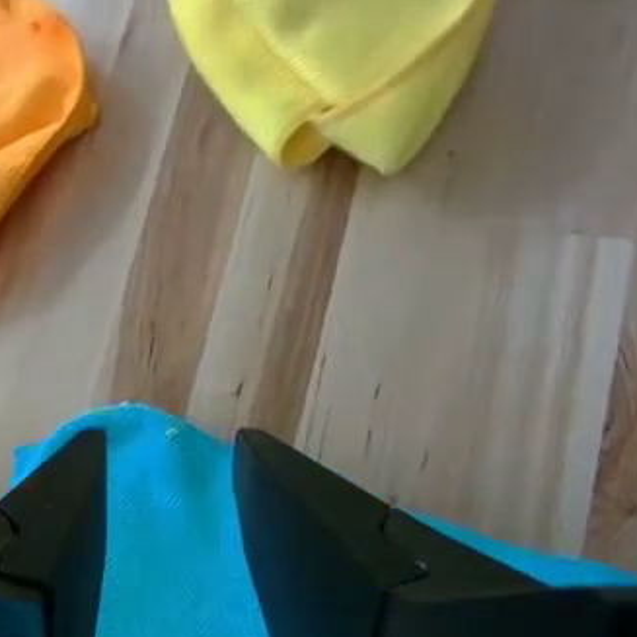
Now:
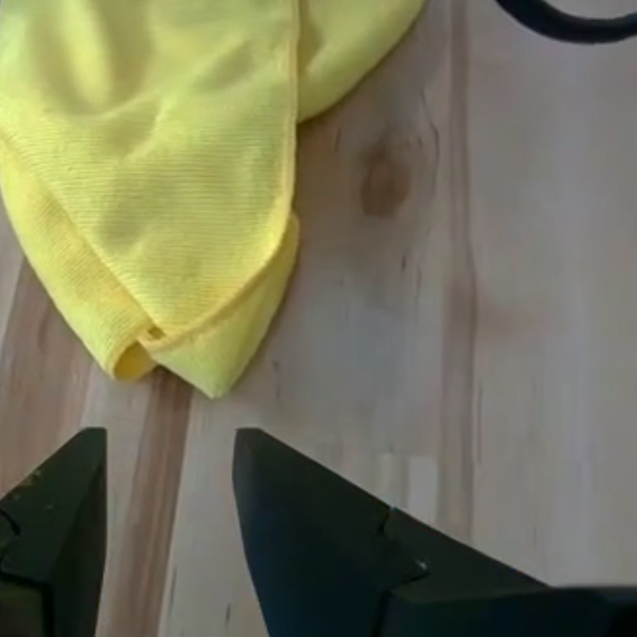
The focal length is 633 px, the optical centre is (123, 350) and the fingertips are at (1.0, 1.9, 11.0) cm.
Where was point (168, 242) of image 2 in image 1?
[344, 22]
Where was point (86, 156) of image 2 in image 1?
out of view
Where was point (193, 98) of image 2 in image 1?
out of view
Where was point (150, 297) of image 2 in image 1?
[324, 75]
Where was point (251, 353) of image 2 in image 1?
[431, 127]
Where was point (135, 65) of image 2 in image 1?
out of view
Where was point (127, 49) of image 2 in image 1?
out of view
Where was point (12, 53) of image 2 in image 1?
out of view
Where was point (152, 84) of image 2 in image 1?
out of view
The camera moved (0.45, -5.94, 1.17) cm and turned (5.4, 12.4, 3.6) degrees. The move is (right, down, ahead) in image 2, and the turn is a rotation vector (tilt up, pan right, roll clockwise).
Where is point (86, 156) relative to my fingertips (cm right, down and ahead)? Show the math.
Same point in image 1: out of view, so can't triangulate
Estimated depth ≈ 23.8 cm
Right of the camera = (x − centre x) × depth / focal length = (86 − 123) × 23.8 / 633 = -1.4 cm
Down from the camera = (y − centre y) × depth / focal length = (156 − 350) × 23.8 / 633 = -7.3 cm
From the fingertips = (right, down, depth) − fingertips = (-1.4, -7.3, 23.8) − (1.0, 1.9, 11.0) = (-2.4, -9.2, 12.8) cm
Between the fingers? no
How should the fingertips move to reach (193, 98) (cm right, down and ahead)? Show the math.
Same point in image 1: out of view, so can't triangulate
Estimated depth ≈ 23.7 cm
Right of the camera = (x − centre x) × depth / focal length = (193 − 123) × 23.7 / 633 = 2.6 cm
Down from the camera = (y − centre y) × depth / focal length = (98 − 350) × 23.7 / 633 = -9.4 cm
From the fingertips = (right, down, depth) − fingertips = (2.6, -9.4, 23.7) − (1.0, 1.9, 11.0) = (1.6, -11.3, 12.7) cm
Between the fingers? no
